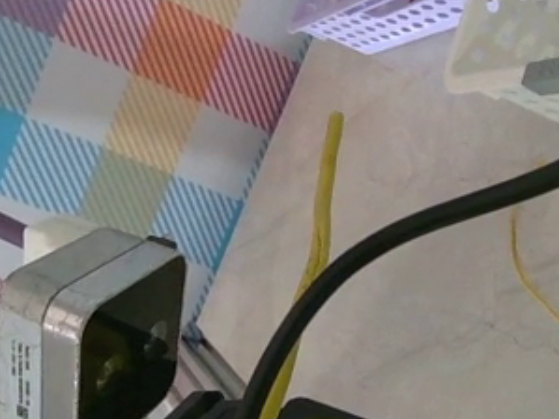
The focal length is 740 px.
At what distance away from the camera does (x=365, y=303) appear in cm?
55.0

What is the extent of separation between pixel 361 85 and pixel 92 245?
53.9cm

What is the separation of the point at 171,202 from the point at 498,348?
0.495m

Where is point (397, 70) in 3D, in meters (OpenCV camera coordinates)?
(0.098, -0.116, 0.633)

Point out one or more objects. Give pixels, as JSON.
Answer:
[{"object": "black cable", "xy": [531, 186]}, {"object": "yellow cable", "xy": [320, 232]}]

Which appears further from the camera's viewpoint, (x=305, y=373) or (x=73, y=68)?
(x=73, y=68)

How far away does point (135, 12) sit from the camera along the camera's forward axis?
79.1 cm

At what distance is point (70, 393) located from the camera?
0.152 metres

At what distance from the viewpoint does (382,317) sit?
1.734ft

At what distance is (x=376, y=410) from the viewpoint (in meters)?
0.495

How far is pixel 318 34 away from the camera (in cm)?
65.3

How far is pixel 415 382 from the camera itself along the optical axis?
472 millimetres

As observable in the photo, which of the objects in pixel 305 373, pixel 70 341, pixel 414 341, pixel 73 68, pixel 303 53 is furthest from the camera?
pixel 303 53

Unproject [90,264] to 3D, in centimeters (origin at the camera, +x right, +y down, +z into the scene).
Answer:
(-4.2, 1.2, 15.9)

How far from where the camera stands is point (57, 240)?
16.5 cm

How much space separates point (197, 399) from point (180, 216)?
24.86 inches

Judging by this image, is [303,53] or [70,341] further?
[303,53]
